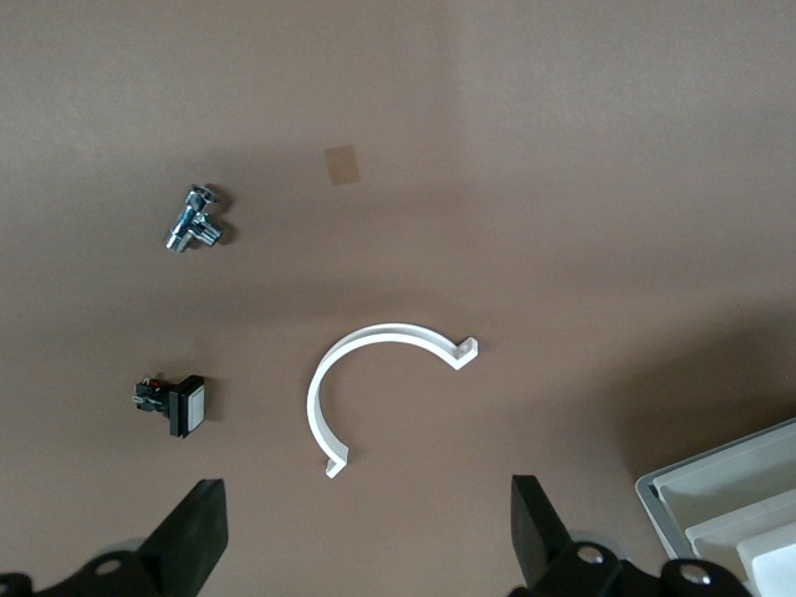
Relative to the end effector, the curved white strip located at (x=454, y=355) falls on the right.
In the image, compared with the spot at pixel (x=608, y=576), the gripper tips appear higher.
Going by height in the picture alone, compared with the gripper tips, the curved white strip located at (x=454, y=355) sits higher.
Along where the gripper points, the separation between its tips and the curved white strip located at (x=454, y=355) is 27 cm.
